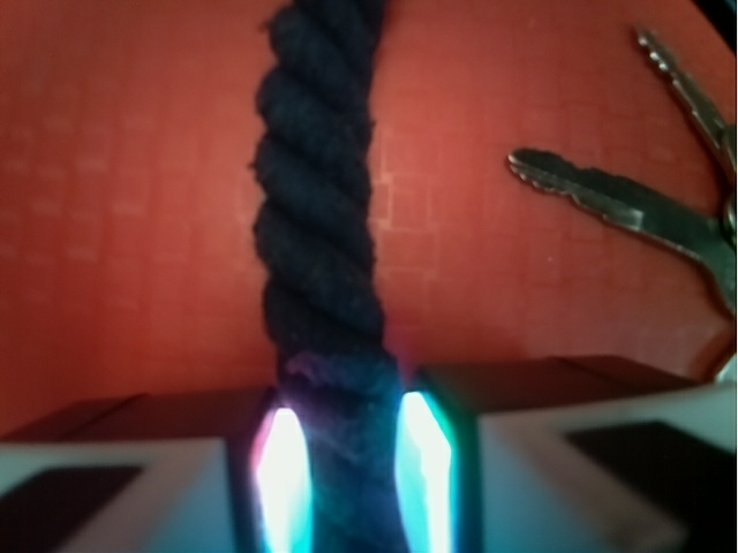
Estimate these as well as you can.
Q: Is the separation between the spot at pixel (19, 145) and the camera under 5 cm?
A: no
Q: Say the depth of the spot at pixel (89, 74). I need it in centimeters. Digits only.
A: 6.5
Q: How far back from the lens is the spot at pixel (693, 74)? I need it in centimeters. Digits only.
A: 6.7
Q: I want to know how far the spot at pixel (66, 282) is from the camera. I need it in centimeters. Digits only.
A: 6.4
Q: I'd like the distance from the camera to the spot at pixel (341, 219). I need it in centimeters. Digits only.
A: 5.8
